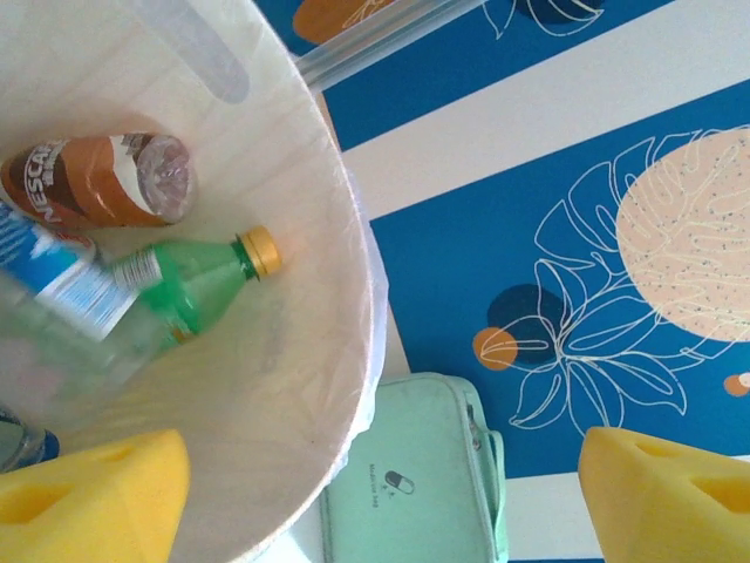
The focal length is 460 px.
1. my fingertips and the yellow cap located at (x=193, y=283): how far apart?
about 196 mm
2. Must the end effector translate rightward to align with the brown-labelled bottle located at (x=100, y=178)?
no
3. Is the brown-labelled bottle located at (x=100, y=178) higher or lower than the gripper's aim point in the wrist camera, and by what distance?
12 mm up
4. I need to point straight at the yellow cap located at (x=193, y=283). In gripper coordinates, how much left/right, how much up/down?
104 mm left, 40 mm down
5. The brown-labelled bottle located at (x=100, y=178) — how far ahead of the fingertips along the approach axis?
about 186 mm
